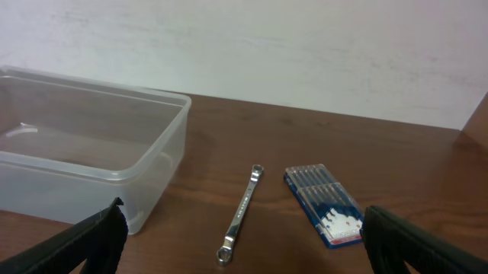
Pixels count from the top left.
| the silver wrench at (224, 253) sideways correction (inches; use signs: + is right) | -0.8 |
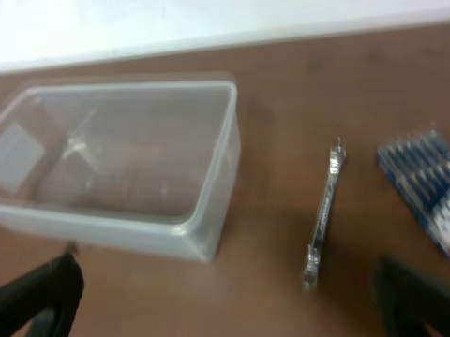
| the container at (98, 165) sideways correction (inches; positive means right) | -7.2 |
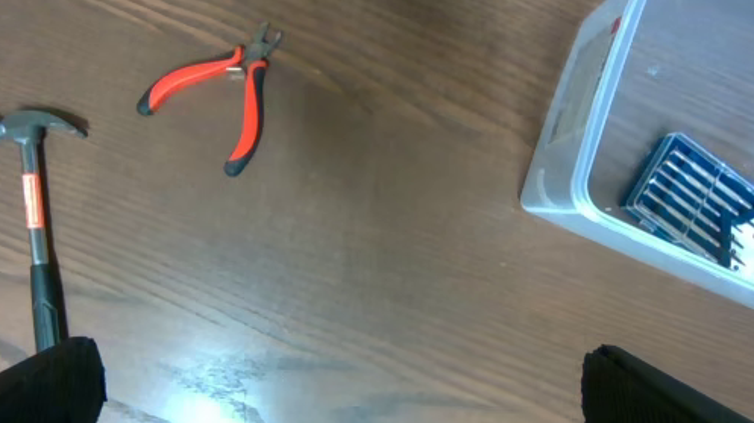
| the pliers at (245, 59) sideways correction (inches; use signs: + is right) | -2.8 |
